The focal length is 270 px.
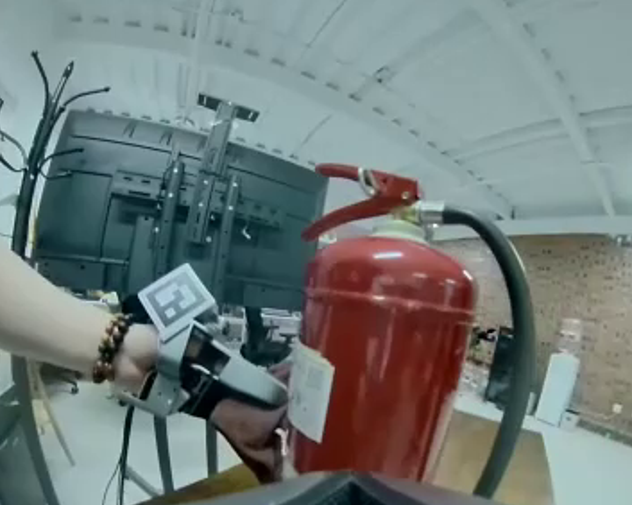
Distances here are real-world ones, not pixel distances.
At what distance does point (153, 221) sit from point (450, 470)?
1.256 metres

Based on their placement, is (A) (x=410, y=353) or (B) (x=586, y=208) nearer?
(A) (x=410, y=353)

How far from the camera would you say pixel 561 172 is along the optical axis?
240.9cm

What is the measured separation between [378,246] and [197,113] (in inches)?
143.66

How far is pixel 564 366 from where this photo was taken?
2093 mm

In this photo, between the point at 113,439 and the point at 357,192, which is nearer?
the point at 113,439

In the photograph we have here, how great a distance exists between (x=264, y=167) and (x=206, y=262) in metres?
0.504

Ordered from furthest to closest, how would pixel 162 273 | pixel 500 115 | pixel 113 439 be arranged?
1. pixel 500 115
2. pixel 113 439
3. pixel 162 273

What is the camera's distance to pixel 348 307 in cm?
14.7

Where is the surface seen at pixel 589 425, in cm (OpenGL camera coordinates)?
(313.5, -176.3, -170.3)

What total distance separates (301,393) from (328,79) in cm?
275.8

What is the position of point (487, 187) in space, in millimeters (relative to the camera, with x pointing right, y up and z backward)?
(2314, 1023, -3394)

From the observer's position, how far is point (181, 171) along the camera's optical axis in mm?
1002

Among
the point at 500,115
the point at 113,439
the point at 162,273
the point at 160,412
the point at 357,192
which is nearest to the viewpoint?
the point at 160,412

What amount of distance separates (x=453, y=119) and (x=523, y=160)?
3.219ft

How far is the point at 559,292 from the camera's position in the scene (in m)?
2.672

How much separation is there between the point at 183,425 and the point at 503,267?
2257 millimetres

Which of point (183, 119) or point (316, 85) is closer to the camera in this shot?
point (316, 85)

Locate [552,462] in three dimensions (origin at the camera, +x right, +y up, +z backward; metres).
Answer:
(1.941, -1.611, -1.245)

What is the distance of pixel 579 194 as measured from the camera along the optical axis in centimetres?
256.3

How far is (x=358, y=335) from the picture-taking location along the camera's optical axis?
141 millimetres

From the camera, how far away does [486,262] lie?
3856mm

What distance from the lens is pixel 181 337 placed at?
0.253 metres
